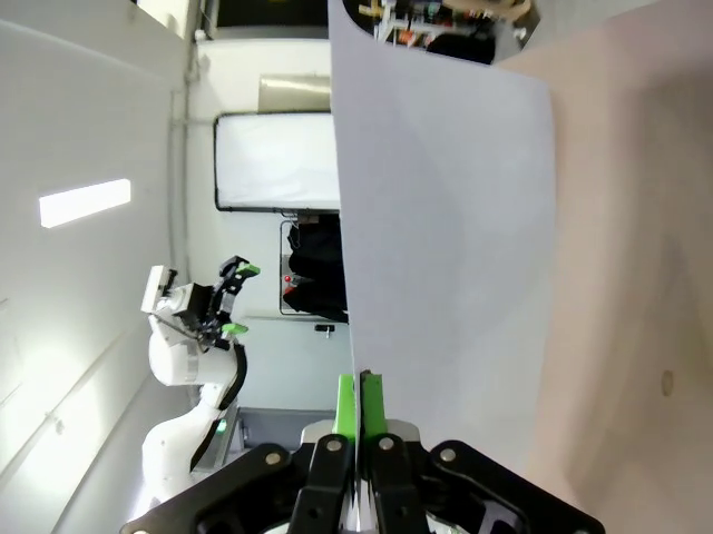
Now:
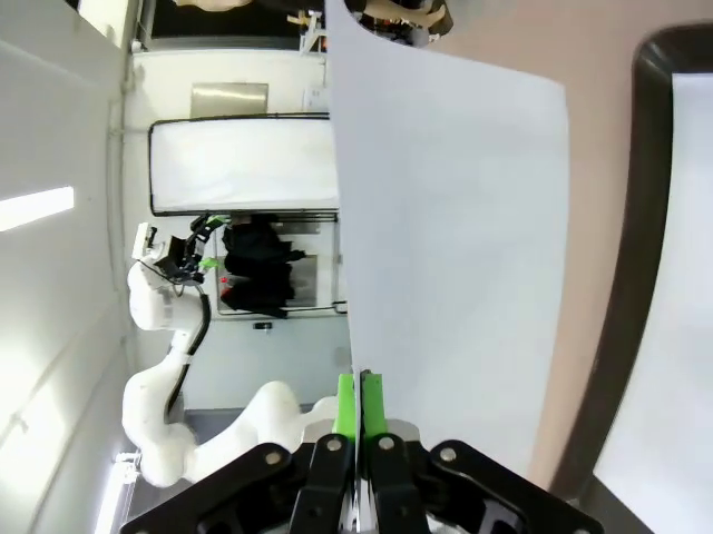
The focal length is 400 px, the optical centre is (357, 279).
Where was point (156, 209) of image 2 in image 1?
[221, 204]
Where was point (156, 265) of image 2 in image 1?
[176, 316]
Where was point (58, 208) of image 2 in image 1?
[113, 203]
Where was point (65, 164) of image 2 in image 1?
[121, 156]
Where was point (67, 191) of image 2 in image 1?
[123, 185]
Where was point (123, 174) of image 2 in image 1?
[186, 166]
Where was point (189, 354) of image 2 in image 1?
[221, 409]
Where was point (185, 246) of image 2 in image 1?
[211, 297]
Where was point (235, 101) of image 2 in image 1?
[306, 94]
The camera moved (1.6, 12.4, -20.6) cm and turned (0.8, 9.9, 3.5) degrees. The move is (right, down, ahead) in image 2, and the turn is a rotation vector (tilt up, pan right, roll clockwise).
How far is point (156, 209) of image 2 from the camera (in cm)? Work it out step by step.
Match in image 1: (221, 204)
Lens distortion: too large to triangulate
Depth ≈ 392.2 cm
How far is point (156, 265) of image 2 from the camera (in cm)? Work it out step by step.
Match in image 1: (176, 316)
Lens distortion: too large to triangulate
Depth ≈ 76.3 cm
